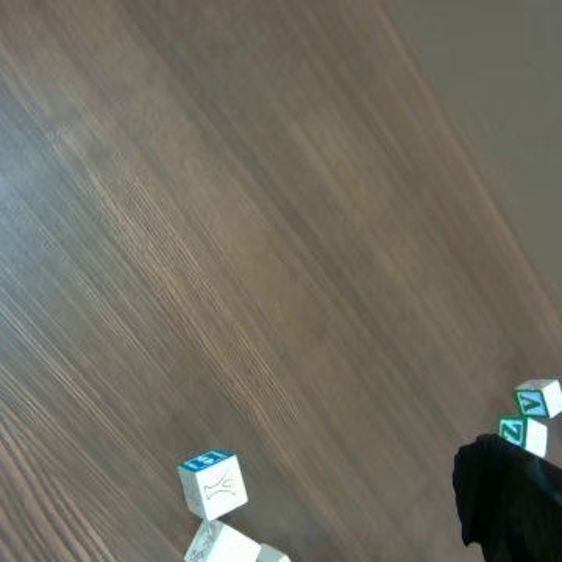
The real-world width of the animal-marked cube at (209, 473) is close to 36 mm.
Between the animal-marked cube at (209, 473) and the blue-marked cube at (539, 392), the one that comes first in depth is the animal-marked cube.
